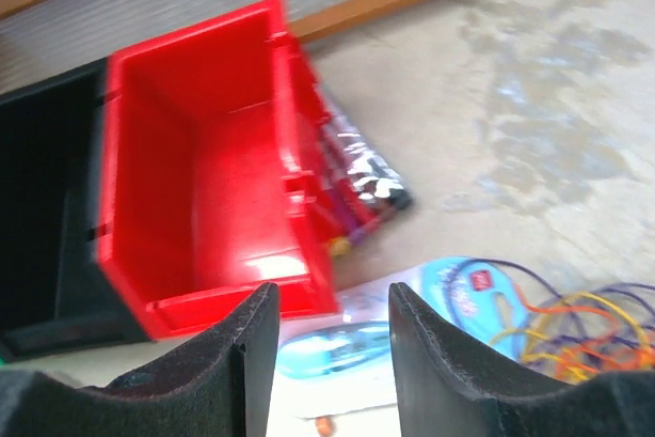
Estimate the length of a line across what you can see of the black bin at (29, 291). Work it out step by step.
True span ≈ 18.0 cm
Edge pixels: (11, 93), (50, 353)
Span in pixels = sqrt((50 - 11)^2 + (353 - 93)^2) = 263 px
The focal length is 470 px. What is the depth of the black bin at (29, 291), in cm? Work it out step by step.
Depth = focal length * true span / span in pixels = 470 * 18.0 / 263 = 32.2 cm
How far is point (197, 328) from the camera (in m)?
0.27
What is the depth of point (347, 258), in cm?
31.1
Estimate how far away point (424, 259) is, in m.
0.30
